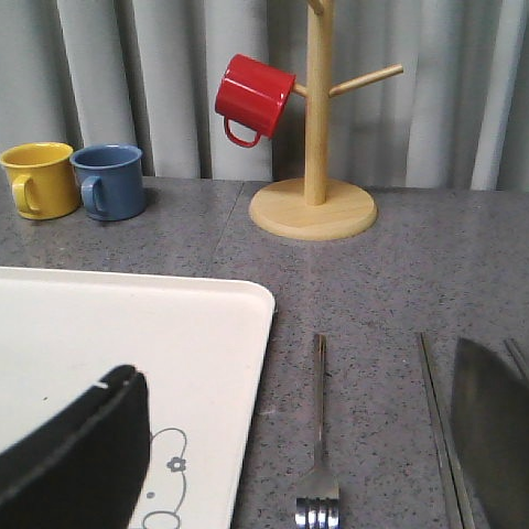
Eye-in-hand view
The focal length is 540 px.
**Along the approach direction, how far must the gripper still advance to reach the fork at (x=316, y=489) (millimetres)? Digits only.**
150

**Along the approach direction, how far must the gripper still advance to reach the tray at (x=33, y=335) (millimetres)? Digits only.**
280

**Lining up with the fork at (x=316, y=489) — what's the left/right and up/down move for the gripper (millimetres)?**
right by 10; down by 169

**Sideways distance, fingertips to the tray at (x=33, y=335) (millimetres)?**
left by 209

